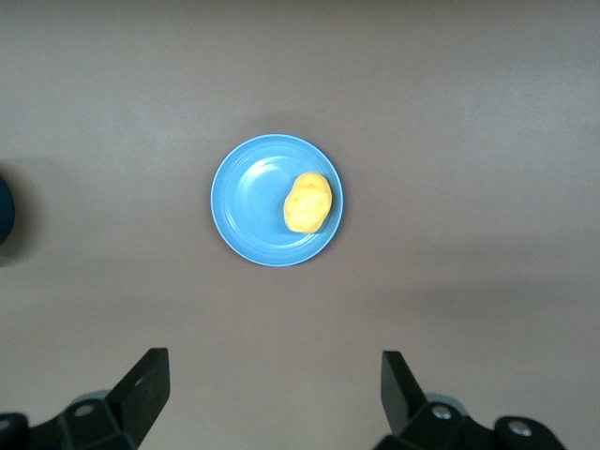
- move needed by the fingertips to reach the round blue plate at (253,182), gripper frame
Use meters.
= left by 0.061, then up by 0.081, then forward by 0.411
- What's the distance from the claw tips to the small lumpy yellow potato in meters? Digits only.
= 0.364
